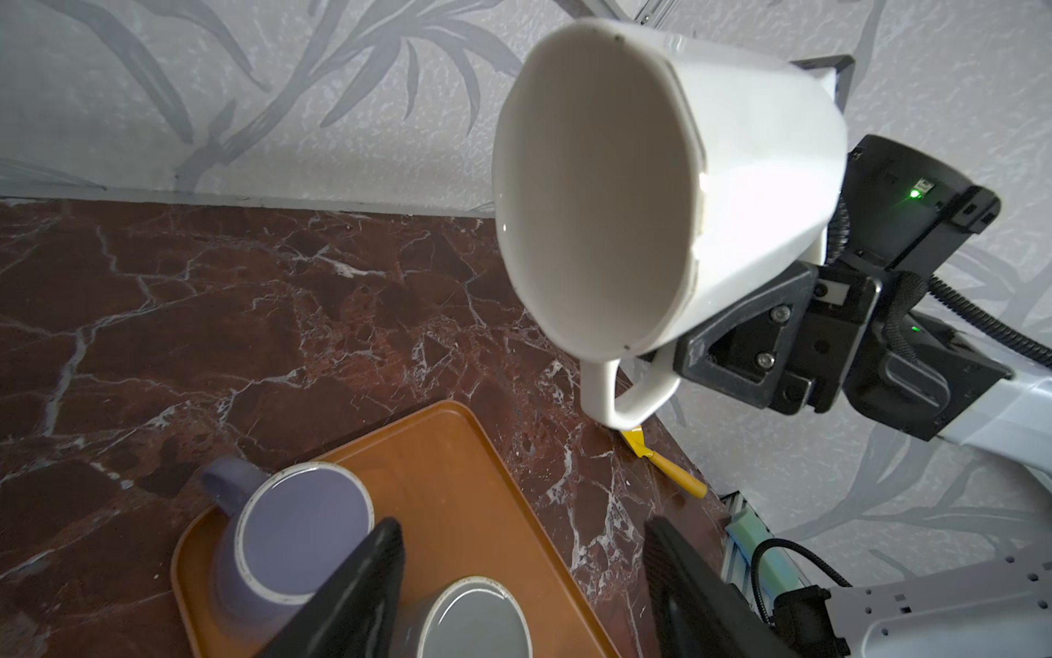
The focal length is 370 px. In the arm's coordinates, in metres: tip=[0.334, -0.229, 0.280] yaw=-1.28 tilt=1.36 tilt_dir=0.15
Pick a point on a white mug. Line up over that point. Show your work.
White mug: pixel (756, 188)
Going straight down, the gripper lands: below the image
Offset right in the image: about 0.009 m
Offset up in the image: about 0.047 m
Image right, in the arm's axes = (cos(yaw), sin(yaw)) = (cos(-1.28), sin(-1.28)) = (0.287, -0.958)
Image up, in the arm's axes = (-sin(yaw), cos(yaw)) = (0.958, 0.287)
Move = offset right * image right + offset up * image up = 0.009 * (0.287, -0.958) + 0.047 * (0.958, 0.287) = (0.048, 0.005) m
New position = tip + move = (0.334, -0.229) + (0.048, 0.005) = (0.382, -0.224) m
Distance to move = sqrt(0.048^2 + 0.005^2) = 0.048 m
Already lined up (within 0.02 m)? 0.048 >= 0.02, so no
